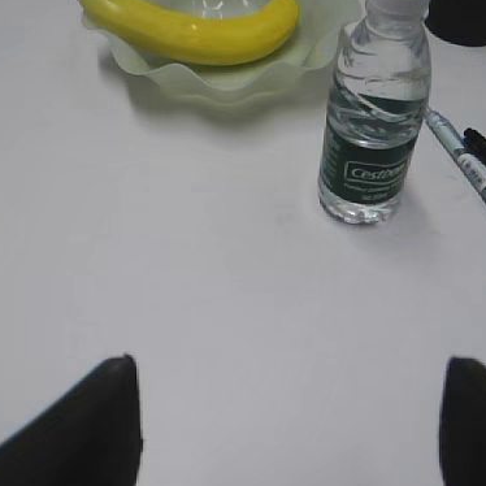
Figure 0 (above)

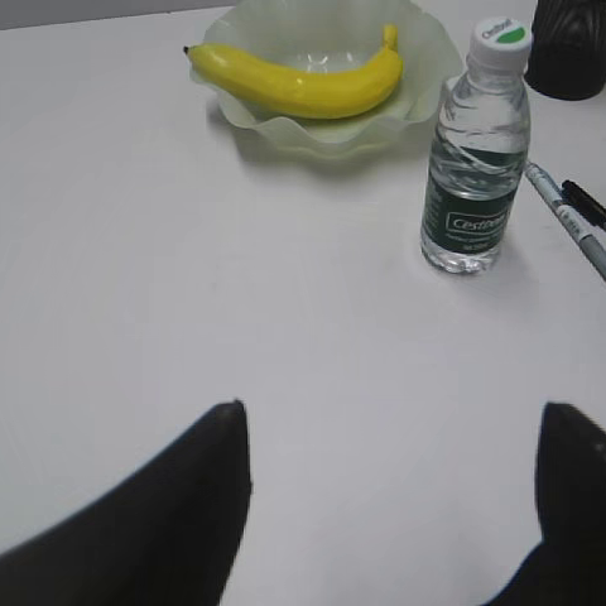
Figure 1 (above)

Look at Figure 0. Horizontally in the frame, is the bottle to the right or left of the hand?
Right.

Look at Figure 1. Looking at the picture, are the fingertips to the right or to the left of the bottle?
Left.

